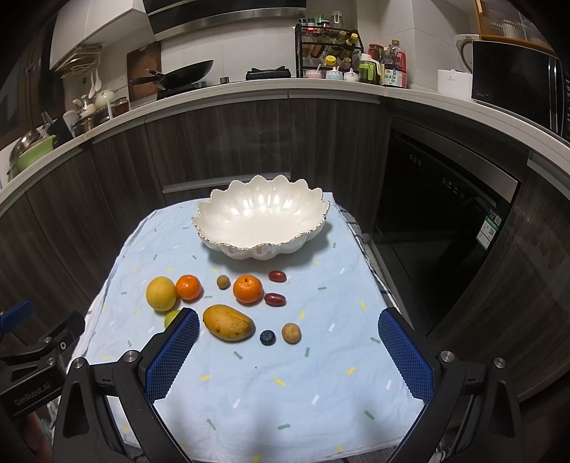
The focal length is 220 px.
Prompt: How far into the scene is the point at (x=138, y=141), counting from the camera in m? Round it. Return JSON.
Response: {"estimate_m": 0.69}

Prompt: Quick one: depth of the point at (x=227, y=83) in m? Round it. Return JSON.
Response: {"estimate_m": 0.68}

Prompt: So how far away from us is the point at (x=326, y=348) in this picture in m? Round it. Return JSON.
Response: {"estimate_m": 0.27}

